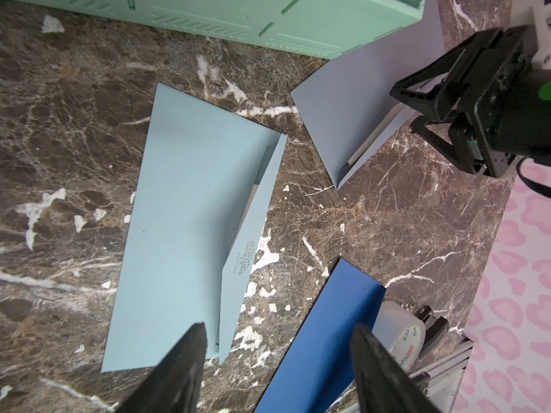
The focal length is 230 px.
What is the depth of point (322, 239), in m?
0.27
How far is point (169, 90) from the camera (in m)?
0.17
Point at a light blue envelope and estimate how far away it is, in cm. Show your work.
Location: (211, 159)
Edge pixels: (129, 227), (255, 252)
Span in pixels = sqrt((255 - 129)^2 + (252 - 227)^2) = 128 px
Physical span: about 10.3 cm
Depth = focal length * physical span / span in pixels = 230 * 10.3 / 128 = 18.5 cm
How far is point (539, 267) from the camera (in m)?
0.52
